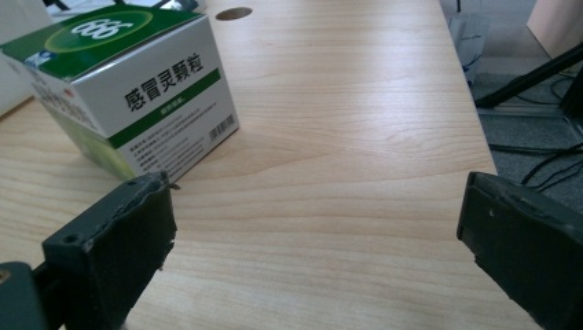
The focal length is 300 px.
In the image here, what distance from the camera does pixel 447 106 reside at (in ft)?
0.641

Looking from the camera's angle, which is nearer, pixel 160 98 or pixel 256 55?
pixel 160 98

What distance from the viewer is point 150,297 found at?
126 millimetres

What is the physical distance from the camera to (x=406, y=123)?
18.8 cm

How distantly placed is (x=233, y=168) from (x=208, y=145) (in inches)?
0.92

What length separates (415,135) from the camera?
0.588 ft

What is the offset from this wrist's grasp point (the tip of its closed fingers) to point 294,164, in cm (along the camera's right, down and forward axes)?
(-0.7, -0.7, 6.2)

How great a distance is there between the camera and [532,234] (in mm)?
65

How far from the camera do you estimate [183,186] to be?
0.565ft

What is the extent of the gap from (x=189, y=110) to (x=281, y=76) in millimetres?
110

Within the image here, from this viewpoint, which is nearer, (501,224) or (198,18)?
(501,224)

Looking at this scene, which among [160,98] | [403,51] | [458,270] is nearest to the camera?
[458,270]

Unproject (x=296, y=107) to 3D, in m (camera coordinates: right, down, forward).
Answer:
(0.004, -0.041, 0.216)

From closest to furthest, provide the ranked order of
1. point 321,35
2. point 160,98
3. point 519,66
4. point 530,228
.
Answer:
point 530,228, point 160,98, point 321,35, point 519,66

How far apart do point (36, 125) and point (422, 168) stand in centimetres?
29.2

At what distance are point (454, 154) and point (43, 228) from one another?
0.228m

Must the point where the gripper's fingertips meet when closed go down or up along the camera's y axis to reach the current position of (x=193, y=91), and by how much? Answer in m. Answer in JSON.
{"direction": "up", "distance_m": 0.046}

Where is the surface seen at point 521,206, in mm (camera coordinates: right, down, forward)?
(53, 10, 68)

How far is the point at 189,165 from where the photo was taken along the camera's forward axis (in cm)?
17.8

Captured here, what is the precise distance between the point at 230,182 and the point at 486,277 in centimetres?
12.8

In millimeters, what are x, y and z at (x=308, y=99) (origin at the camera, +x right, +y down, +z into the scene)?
(13, -48, 222)

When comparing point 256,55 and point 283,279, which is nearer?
point 283,279

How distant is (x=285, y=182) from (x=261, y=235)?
0.035m

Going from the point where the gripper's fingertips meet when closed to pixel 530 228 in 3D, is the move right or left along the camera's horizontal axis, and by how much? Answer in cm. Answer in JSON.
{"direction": "right", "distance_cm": 4.4}

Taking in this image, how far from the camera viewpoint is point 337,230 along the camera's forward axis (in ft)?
0.455

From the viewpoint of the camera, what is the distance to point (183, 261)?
136 millimetres

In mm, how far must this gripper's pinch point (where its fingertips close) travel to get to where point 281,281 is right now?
46
